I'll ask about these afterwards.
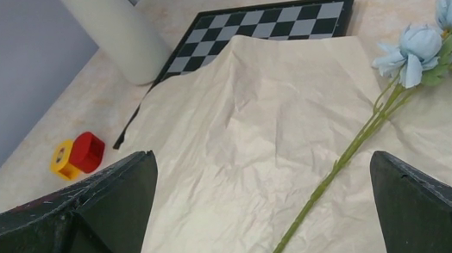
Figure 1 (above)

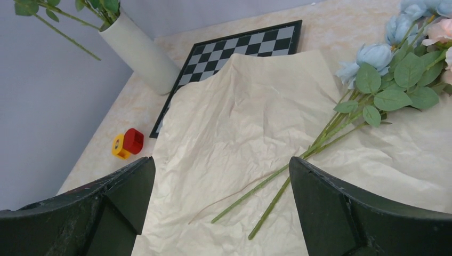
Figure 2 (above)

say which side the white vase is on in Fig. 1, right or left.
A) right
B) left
B

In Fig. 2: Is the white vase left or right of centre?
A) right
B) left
B

